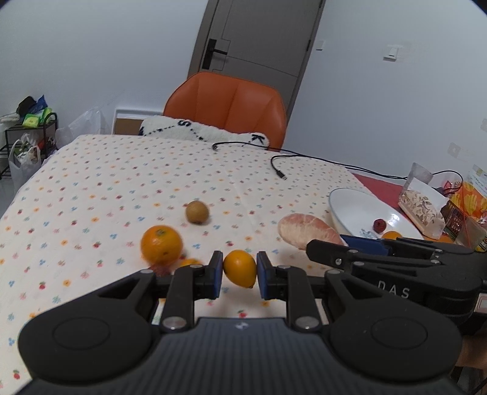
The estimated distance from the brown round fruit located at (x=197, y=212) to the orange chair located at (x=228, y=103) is 736 millimeters.
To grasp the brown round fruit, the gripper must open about 28 millimeters.
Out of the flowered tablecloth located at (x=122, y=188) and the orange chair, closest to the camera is the flowered tablecloth.
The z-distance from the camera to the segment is 188 millimeters.
